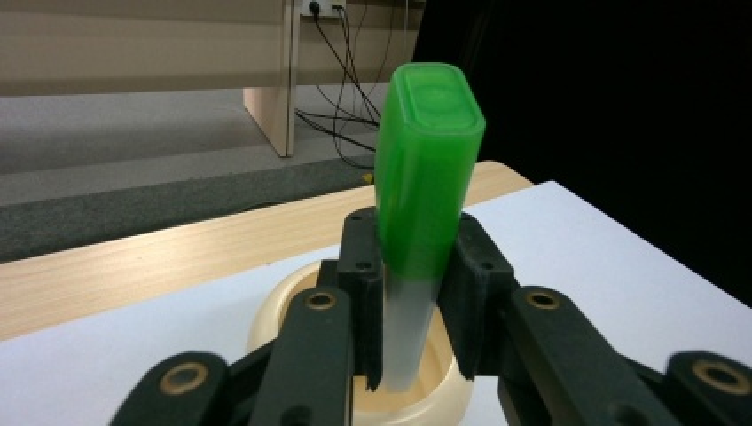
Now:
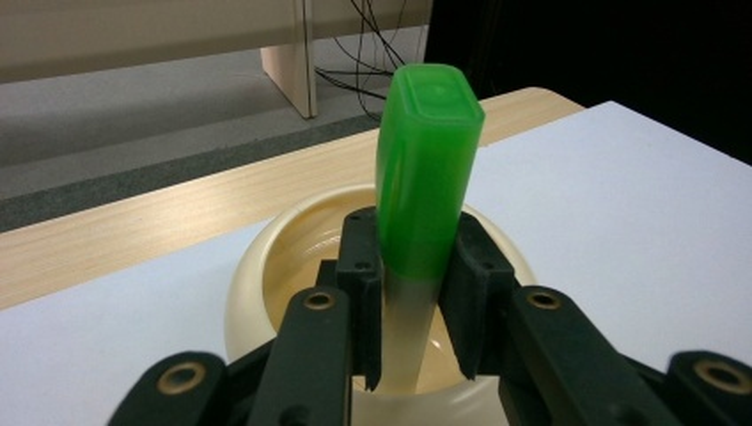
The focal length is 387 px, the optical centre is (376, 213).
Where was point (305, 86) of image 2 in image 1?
[285, 126]
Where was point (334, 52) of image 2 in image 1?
[315, 97]
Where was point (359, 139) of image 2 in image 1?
[338, 197]
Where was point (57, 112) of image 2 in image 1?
[26, 127]
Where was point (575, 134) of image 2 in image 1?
[522, 208]
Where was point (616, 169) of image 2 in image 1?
[552, 242]
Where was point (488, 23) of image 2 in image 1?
hidden
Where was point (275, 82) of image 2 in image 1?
[255, 119]
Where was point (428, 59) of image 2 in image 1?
hidden
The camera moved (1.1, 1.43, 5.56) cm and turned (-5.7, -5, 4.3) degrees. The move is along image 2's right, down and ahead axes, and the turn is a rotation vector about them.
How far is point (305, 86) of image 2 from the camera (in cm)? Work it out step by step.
Match in image 1: (285, 126)
Lens distortion: small
Corrected for the turn = (285, 126) rotated by (5.7, 5, -4.3) degrees = (310, 92)
Parallax in y = 92 − 86 = 6 px, too small to triangulate
Depth ≈ 173.0 cm
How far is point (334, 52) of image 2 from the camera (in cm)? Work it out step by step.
Match in image 1: (315, 97)
Lens distortion: small
Corrected for the turn = (315, 97) rotated by (5.7, 5, -4.3) degrees = (338, 59)
Parallax in y = 59 − 52 = 7 px, too small to triangulate
Depth ≈ 224.7 cm
